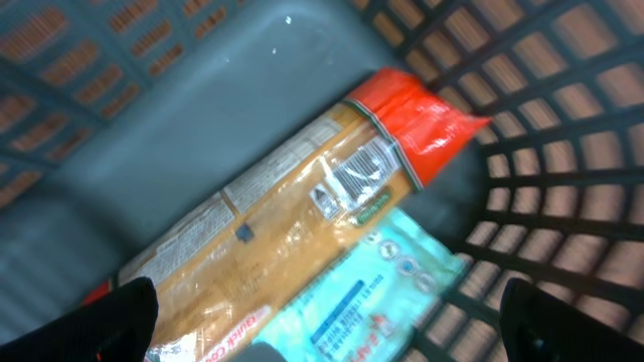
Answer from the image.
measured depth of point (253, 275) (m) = 0.191
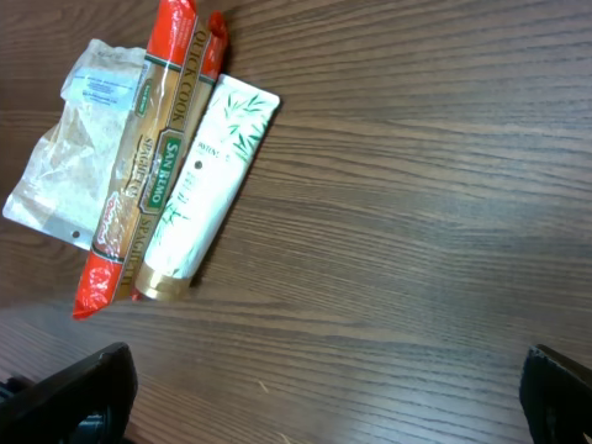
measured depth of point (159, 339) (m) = 0.443
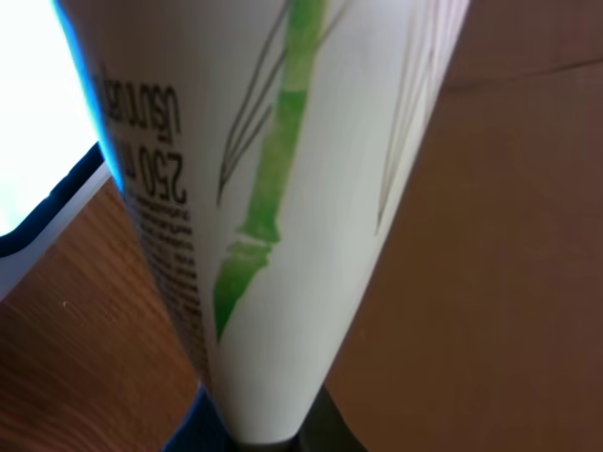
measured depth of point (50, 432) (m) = 0.185
